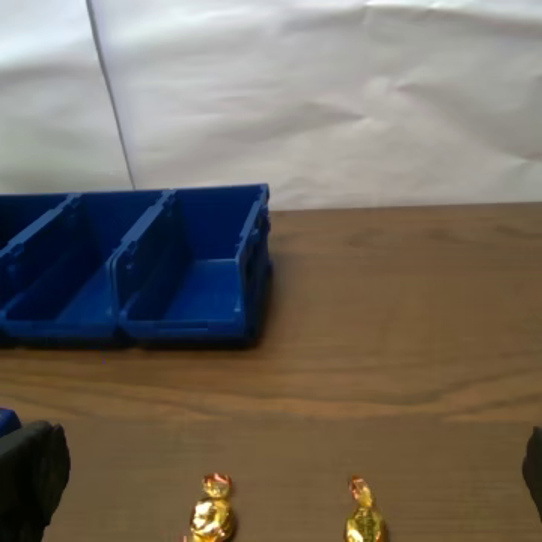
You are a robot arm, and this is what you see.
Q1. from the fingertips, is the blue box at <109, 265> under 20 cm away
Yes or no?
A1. No.

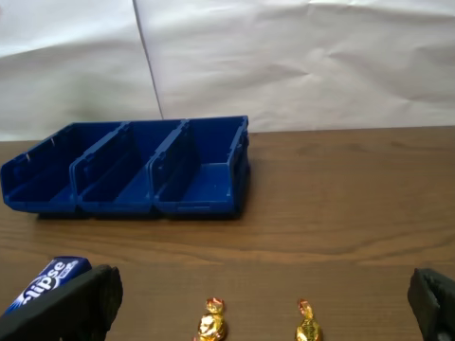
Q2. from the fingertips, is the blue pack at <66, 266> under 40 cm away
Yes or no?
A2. Yes.

